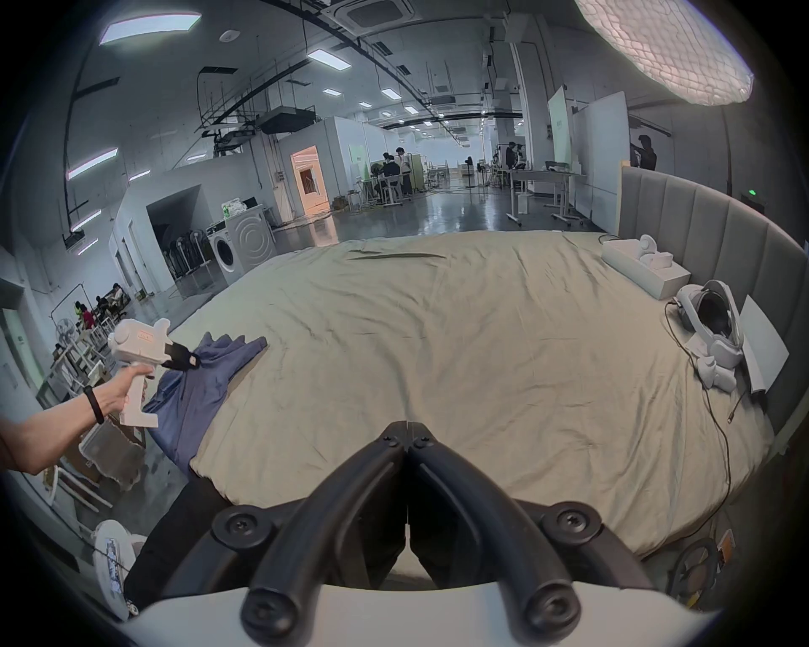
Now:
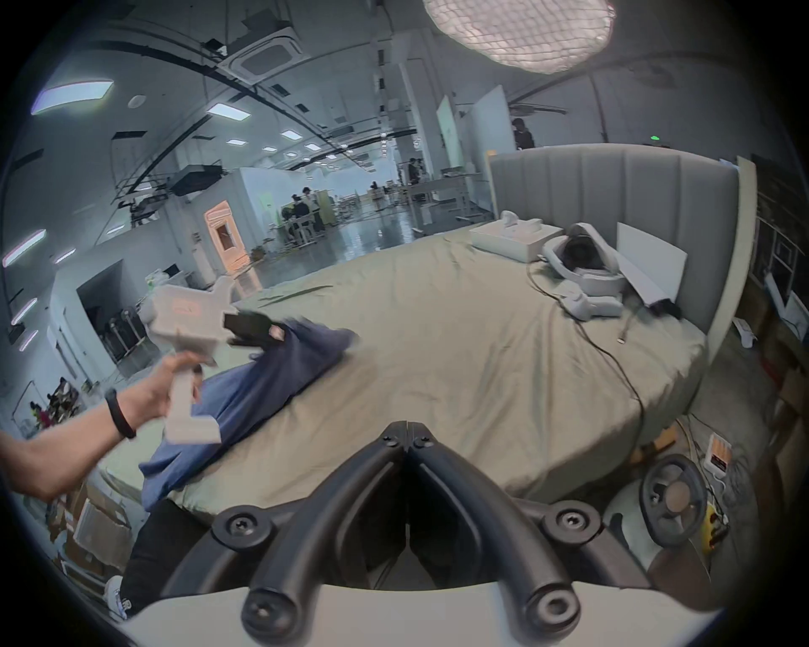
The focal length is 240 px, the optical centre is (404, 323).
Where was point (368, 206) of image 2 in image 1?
[457, 180]
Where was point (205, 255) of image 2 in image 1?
[286, 194]
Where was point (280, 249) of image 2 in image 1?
[363, 203]
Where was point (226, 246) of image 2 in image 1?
[308, 190]
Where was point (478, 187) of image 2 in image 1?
[580, 190]
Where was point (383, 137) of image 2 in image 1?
[483, 114]
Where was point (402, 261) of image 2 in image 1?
[526, 252]
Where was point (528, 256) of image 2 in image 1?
[661, 293]
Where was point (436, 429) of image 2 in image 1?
[592, 483]
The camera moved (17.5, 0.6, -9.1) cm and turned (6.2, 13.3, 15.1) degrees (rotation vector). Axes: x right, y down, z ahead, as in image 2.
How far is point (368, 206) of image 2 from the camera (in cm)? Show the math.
Same point in image 1: (457, 180)
Lens distortion: too large to triangulate
Estimated depth ~ 627.2 cm
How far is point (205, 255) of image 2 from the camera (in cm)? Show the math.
Same point in image 1: (286, 194)
Lens distortion: too large to triangulate
Estimated depth ~ 560.6 cm
